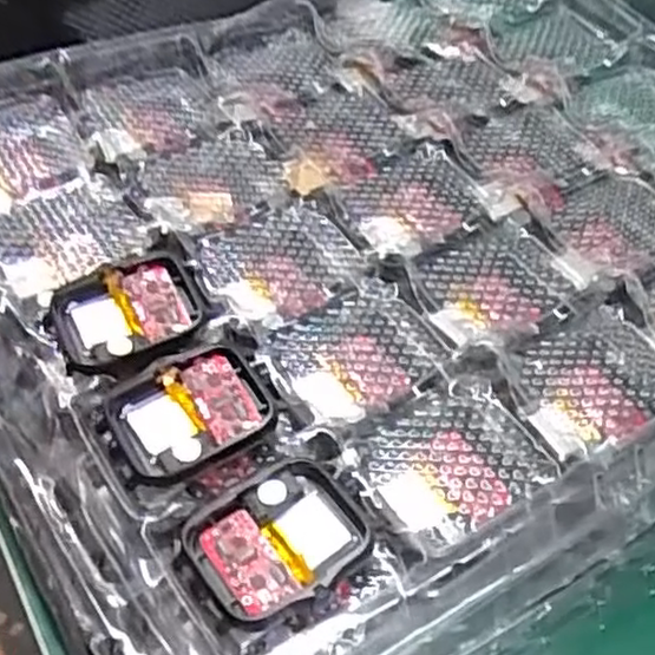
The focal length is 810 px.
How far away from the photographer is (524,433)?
0.24 metres

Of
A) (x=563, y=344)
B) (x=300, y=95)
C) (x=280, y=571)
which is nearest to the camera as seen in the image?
(x=280, y=571)

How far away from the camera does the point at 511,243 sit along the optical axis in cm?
29.4

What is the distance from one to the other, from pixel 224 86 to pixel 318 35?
2.07 inches

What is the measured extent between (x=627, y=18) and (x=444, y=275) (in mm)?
183

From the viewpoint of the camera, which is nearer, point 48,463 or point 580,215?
point 48,463

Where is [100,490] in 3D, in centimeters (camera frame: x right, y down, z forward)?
(-6.7, 4.9, 24.3)

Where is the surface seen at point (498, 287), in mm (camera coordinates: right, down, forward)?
(60, -14, 283)

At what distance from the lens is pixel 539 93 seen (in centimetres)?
36.0

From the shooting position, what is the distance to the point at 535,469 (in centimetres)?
23.1

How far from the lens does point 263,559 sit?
8.09 inches

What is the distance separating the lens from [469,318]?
0.27 metres

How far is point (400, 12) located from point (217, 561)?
0.950 ft

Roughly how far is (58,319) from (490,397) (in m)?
0.14

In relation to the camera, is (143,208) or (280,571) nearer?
(280,571)

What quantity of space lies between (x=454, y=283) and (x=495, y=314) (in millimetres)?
19

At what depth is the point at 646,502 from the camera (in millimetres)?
231

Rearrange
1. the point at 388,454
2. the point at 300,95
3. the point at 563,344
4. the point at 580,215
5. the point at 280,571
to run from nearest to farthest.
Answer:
1. the point at 280,571
2. the point at 388,454
3. the point at 563,344
4. the point at 580,215
5. the point at 300,95

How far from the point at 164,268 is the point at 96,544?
91mm

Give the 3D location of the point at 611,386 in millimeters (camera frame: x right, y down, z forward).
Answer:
(89, 18, 247)

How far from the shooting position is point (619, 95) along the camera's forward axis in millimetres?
361

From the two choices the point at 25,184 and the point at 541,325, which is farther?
the point at 25,184

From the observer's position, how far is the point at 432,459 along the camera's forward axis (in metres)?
0.23
